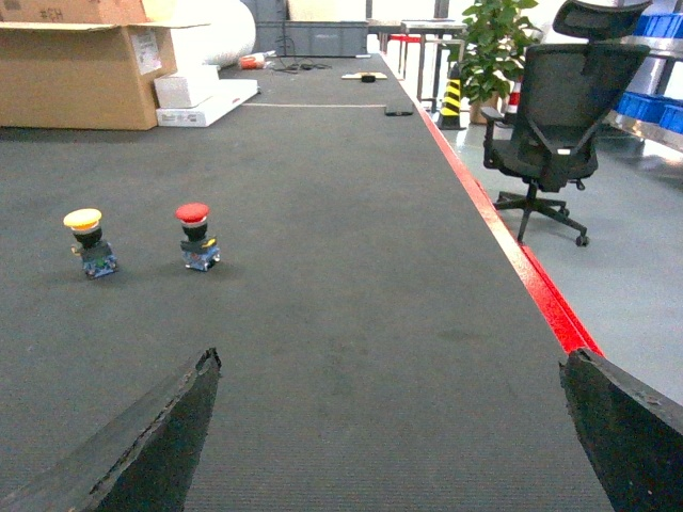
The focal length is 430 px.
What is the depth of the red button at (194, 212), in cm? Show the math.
Actual size ~ 3.9 cm
Edges: (175, 212), (208, 212)
Size in the image = 208 - 175 = 33 px
Distance = focal length * actual size / size in the image = 430 * 3.9 / 33 = 50.8 cm
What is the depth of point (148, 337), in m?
0.44
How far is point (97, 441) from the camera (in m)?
0.07
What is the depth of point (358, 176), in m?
0.86
